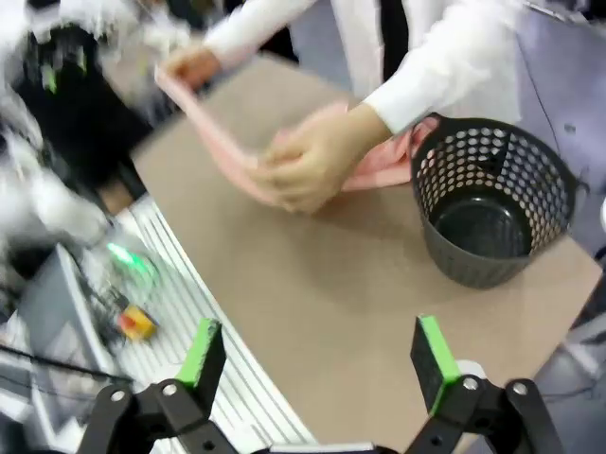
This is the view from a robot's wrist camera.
The distance from the camera to the point at (398, 220) is sixty-five centimetres.
From the viewpoint of this photo, the point at (90, 260) is ninety-nine centimetres away.
In the depth comparison of the point at (444, 144) and the point at (264, 226), the closer one is the point at (444, 144).
Seen from the camera, the point at (115, 263) lies at a depth of ninety-five centimetres.
The point at (126, 249) has a depth from the camera of ninety-seven centimetres.
Between the point at (398, 220) and the point at (126, 249), the distance is eighty centimetres.
Along the camera's viewing axis, the point at (305, 53) is two hundred forty-five centimetres out.
Between the point at (444, 144) and the point at (264, 226), the distance is forty-one centimetres.
